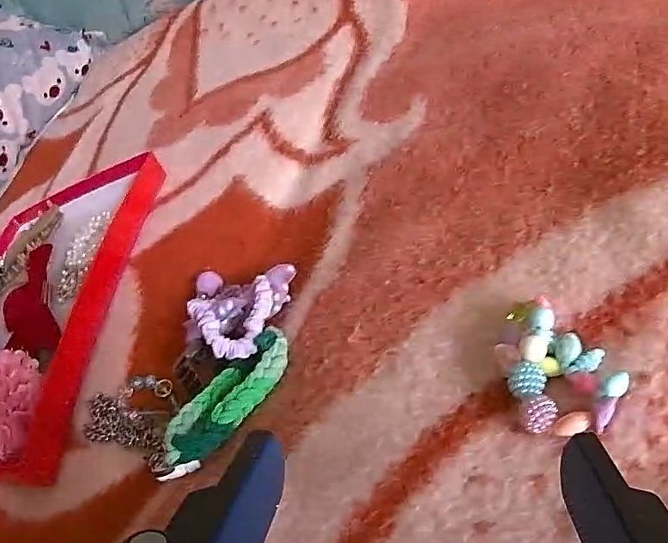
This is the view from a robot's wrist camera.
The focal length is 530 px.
- estimated 3D distance, the spot at x=544, y=424 to the spot at x=45, y=97: 0.775 m
- lens-to-spot at x=387, y=541 distance: 0.151 m
- the spot at x=382, y=80 z-depth: 0.402 m
- the spot at x=45, y=97 compared to the spot at x=409, y=12, nearer: The spot at x=409, y=12
- depth of the spot at x=544, y=424: 0.158 m
- estimated depth of the spot at x=409, y=347: 0.214 m
- range to the spot at x=203, y=326: 0.248 m
- range the spot at x=203, y=326 to the spot at x=382, y=80: 0.255 m
